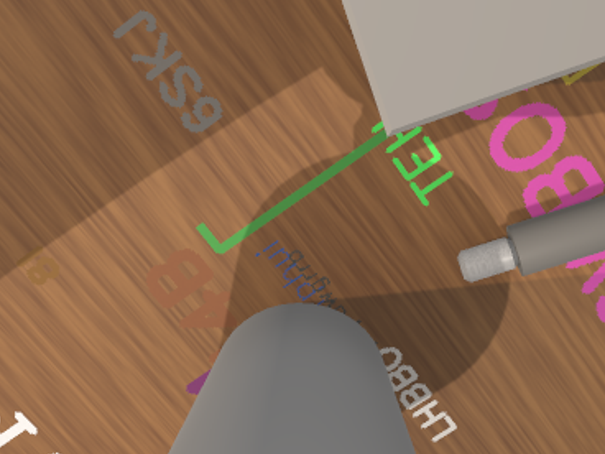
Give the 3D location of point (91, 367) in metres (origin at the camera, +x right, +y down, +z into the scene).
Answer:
(-0.057, 0.038, 0.234)

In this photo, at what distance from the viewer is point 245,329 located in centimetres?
21.8

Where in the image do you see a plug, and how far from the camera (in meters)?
(563, 236), 0.206 meters

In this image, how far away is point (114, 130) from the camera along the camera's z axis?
0.705ft

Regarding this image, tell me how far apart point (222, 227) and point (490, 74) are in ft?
0.29

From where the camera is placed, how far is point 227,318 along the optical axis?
0.751 ft

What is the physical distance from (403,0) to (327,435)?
7.8 centimetres

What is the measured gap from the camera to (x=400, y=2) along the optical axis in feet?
0.50

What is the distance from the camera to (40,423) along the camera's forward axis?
240 millimetres

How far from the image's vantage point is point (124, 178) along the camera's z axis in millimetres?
218

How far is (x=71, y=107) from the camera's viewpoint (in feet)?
0.70

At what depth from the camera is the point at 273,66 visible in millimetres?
209

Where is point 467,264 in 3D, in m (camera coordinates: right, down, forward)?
(0.041, 0.009, 0.212)
